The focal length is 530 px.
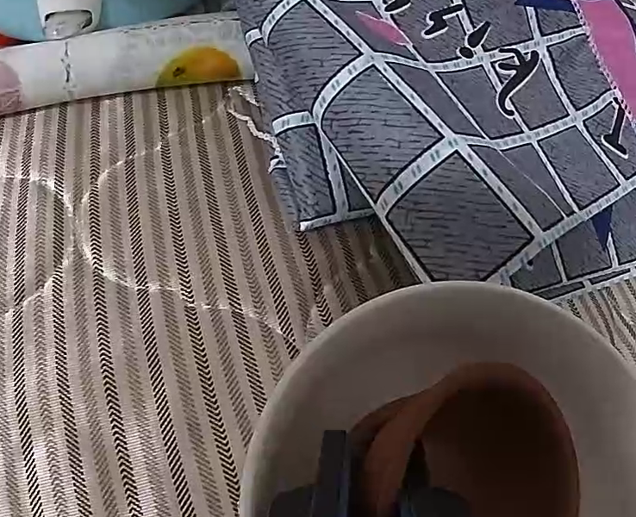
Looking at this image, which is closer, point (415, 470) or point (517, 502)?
point (415, 470)

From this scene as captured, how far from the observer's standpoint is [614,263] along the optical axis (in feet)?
0.771

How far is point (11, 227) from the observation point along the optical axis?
0.188m

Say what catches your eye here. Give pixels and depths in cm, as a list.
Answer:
- white bowl (464,308): 13.9 cm
- small brown bowl (499,464): 12.8 cm
- folded checked cloth (490,110): 21.5 cm

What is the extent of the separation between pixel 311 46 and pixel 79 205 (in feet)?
0.359

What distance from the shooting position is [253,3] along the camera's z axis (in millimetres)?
199

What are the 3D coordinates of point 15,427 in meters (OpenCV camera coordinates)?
(-0.101, 0.052, 0.147)

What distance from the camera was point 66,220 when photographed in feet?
0.639

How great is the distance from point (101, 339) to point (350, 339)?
0.095m

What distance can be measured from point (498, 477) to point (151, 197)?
0.164 metres

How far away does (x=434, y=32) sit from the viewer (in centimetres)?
22.1

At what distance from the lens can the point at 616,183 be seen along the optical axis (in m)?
0.228

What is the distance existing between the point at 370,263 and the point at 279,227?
0.128 feet

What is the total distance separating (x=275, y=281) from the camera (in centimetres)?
19.7

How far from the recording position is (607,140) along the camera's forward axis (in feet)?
0.785

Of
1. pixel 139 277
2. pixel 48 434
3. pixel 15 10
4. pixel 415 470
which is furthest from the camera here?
pixel 15 10

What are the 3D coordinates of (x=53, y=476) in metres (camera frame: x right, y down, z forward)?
(-0.086, 0.066, 0.142)
